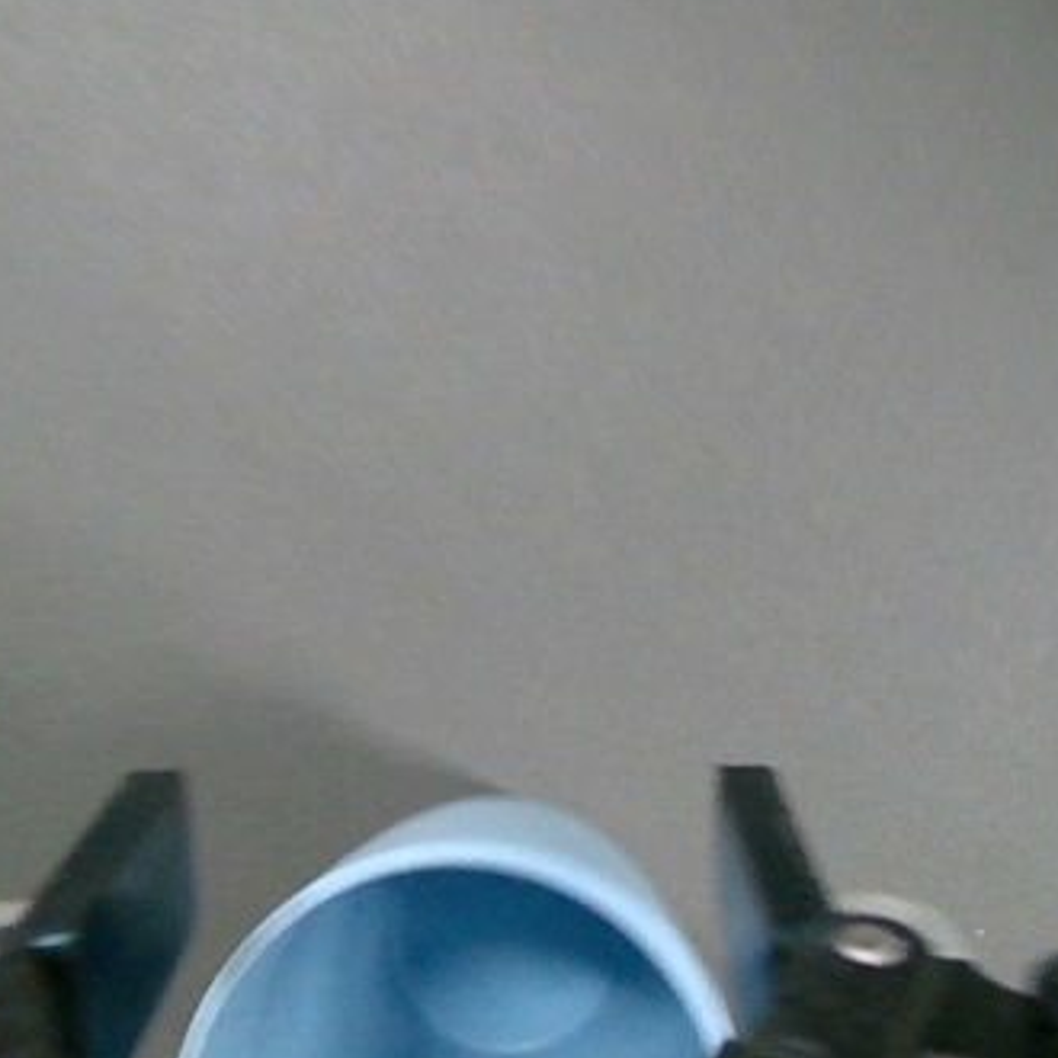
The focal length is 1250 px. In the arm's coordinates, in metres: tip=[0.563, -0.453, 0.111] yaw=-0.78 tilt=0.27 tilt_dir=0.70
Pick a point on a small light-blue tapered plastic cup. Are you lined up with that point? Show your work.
Small light-blue tapered plastic cup: at (450, 1021)
Where the gripper would land: (476, 776)
Offset right in the image ≈ -0.006 m
Offset up in the image ≈ -0.051 m
Image right, in the arm's axes = (cos(yaw), sin(yaw)) = (cos(-0.78), sin(-0.78)) = (0.711, -0.703)
Image up, in the arm's axes = (-sin(yaw), cos(yaw)) = (0.703, 0.711)
Move = offset right * image right + offset up * image up = -0.006 * (0.711, -0.703) + (-0.051) * (0.703, 0.711) = (-0.040, -0.032) m
Goal = tip + move = (0.563, -0.453) + (-0.040, -0.032) = (0.523, -0.485) m
Length of the move = sqrt((-0.040)^2 + (-0.032)^2) = 0.051 m
Lined up (within 0.02 m)? 0.051 >= 0.02, so no
